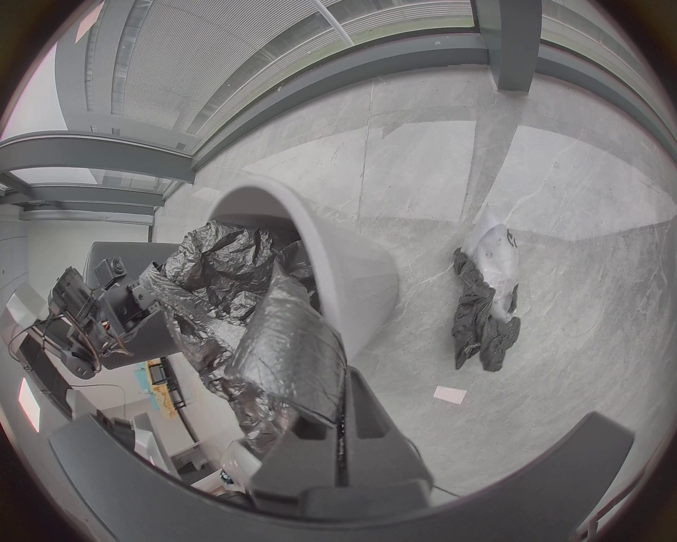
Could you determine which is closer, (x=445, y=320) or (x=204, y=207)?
(x=445, y=320)

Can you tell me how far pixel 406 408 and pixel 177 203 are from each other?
189.8cm

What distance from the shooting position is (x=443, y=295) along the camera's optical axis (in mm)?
268

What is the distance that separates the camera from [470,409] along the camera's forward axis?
235 millimetres

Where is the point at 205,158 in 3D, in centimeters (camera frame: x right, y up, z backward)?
(-70.8, 60.0, -74.0)

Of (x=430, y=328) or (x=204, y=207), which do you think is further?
(x=204, y=207)

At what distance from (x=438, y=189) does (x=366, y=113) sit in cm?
23.6

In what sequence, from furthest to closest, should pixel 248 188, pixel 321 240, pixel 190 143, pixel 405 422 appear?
1. pixel 190 143
2. pixel 405 422
3. pixel 248 188
4. pixel 321 240

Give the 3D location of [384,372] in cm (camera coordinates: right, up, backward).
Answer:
(8.9, -19.4, -32.2)

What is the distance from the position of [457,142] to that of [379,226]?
0.207 metres

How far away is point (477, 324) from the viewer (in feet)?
0.595

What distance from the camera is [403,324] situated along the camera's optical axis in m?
0.304

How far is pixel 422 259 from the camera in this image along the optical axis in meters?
0.284

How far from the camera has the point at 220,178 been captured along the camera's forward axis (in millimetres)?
673

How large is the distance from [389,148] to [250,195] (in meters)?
0.288

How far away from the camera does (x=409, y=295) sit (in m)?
0.298

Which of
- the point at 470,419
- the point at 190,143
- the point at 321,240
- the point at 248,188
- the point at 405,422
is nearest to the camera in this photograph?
the point at 321,240

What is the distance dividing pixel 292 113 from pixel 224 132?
0.404 metres

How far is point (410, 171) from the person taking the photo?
284 millimetres

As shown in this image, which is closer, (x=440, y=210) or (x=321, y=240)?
(x=321, y=240)

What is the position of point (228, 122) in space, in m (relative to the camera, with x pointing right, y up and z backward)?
(-0.464, 0.629, -0.562)

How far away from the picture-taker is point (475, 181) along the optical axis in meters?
0.229

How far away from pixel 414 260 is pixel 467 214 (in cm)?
11.3
